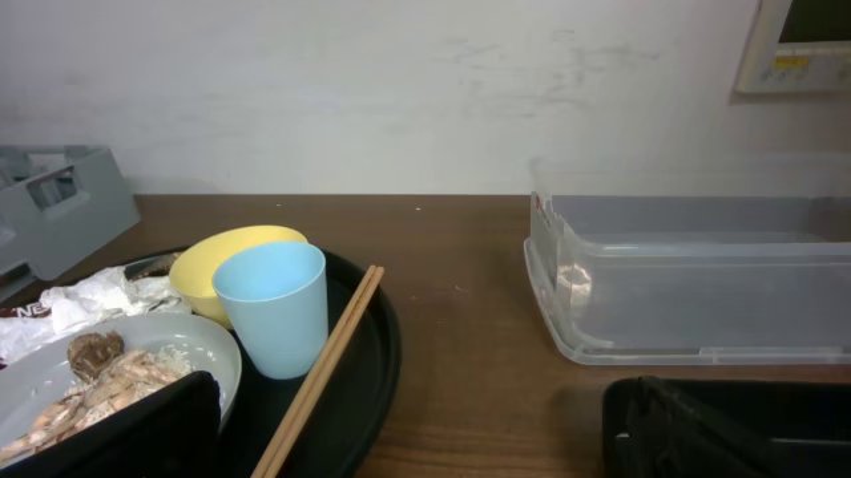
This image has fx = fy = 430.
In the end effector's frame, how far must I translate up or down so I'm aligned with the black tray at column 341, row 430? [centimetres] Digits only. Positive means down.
16.3
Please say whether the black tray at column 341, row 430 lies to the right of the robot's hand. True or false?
false
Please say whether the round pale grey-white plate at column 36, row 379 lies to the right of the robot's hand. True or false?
false
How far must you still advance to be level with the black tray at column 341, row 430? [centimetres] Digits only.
13.3
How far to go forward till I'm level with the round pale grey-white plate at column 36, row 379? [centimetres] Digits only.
17.4
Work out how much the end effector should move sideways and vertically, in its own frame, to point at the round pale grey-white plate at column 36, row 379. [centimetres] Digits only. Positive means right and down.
(-29.0, 15.9)
